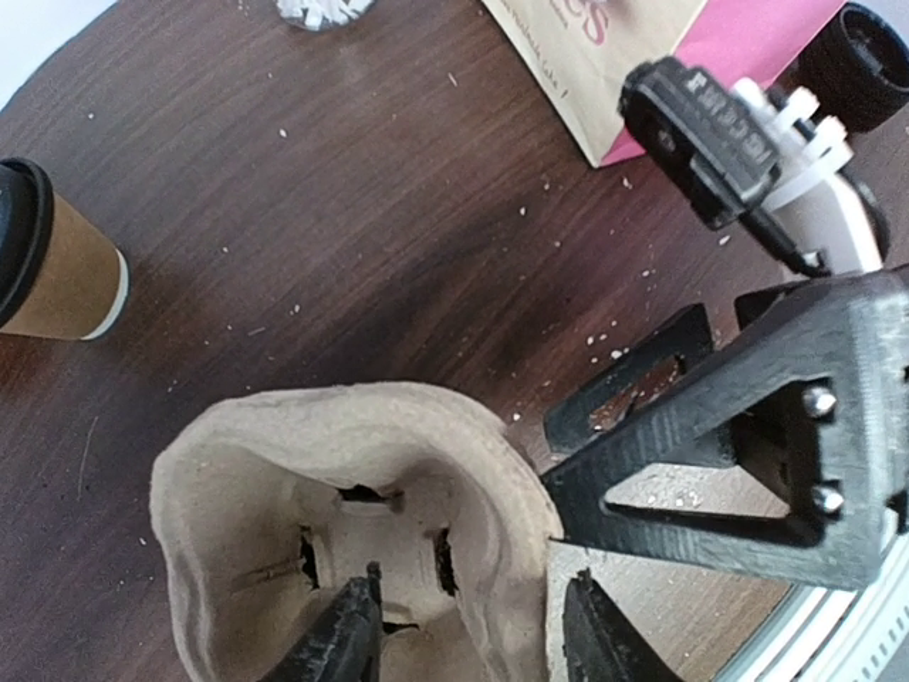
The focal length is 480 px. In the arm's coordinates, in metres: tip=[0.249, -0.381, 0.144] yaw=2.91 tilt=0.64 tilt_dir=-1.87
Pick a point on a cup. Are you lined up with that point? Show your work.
Cup: pixel (64, 276)
Going straight down, the gripper lands at: (461, 516)
Offset right in the picture ≈ -0.193 m
Offset up in the picture ≈ 0.103 m
Picture right, in the arm's axes = (cos(yaw), sin(yaw)) = (cos(2.91), sin(2.91)) = (-0.973, 0.230)
Picture up, in the arm's axes = (-sin(yaw), cos(yaw)) = (-0.230, -0.973)
Move = offset right · picture right + offset up · picture up = -0.193 · (-0.973, 0.230) + 0.103 · (-0.230, -0.973) = (0.164, -0.145) m
New position = tip + move = (0.249, -0.381) + (0.164, -0.145) = (0.413, -0.526) m
Distance to move = √(0.164² + (-0.145)²) = 0.219 m
Lined up (within 0.02 m)? 0.219 ≥ 0.02, so no
